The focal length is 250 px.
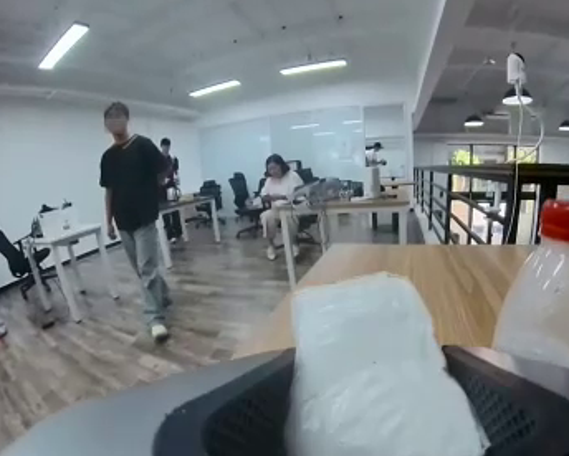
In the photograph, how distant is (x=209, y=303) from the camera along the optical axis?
7.481ft

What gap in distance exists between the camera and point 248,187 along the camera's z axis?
581.5 cm

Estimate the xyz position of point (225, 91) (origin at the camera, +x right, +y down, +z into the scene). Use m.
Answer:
(-1.461, -3.017, 5.522)

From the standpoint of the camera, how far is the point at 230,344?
1.655 m

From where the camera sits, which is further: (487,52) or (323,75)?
(323,75)

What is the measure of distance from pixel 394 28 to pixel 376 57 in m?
0.916

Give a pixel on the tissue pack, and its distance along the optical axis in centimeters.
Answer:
(369, 384), 7.3 centimeters

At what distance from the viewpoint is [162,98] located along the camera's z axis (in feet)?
16.466

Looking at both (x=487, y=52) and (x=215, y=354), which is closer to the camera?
(x=215, y=354)

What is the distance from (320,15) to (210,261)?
4099 millimetres

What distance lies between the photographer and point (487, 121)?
14.183 ft

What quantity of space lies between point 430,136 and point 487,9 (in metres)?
3.293

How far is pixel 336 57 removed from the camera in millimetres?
4680

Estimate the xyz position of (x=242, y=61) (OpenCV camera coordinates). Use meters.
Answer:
(-1.103, -3.512, 5.068)

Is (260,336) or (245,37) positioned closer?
(260,336)

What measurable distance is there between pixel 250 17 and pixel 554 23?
189.87 inches

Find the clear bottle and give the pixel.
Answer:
[553,293]

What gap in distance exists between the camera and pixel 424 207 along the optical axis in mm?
4101

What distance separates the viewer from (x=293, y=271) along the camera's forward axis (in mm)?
2060
